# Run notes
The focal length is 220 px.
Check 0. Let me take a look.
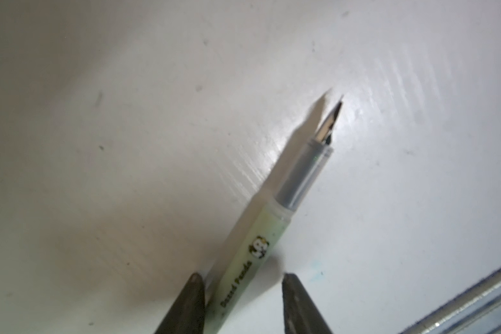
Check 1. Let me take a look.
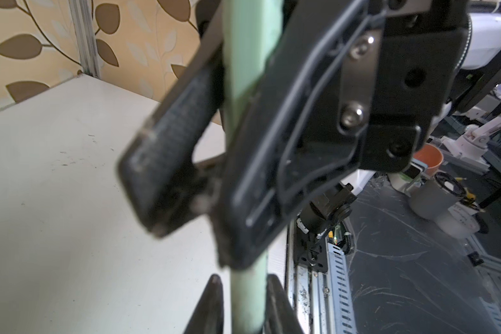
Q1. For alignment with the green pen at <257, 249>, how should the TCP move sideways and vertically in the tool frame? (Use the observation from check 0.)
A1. Right by 0.2 in / up by 0.8 in.

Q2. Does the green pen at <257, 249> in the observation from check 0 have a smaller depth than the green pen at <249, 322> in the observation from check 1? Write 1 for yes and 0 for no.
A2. 0

